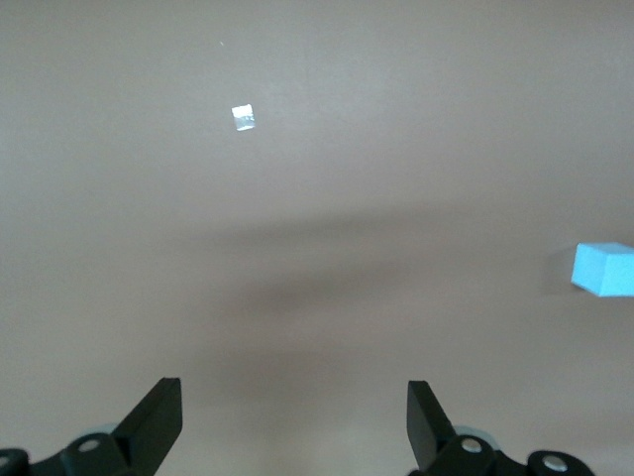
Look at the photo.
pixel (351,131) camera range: 50.6cm
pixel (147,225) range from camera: 53.0cm
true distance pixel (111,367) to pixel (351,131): 49.9cm
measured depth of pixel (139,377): 58.7cm
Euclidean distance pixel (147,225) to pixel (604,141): 63.8cm
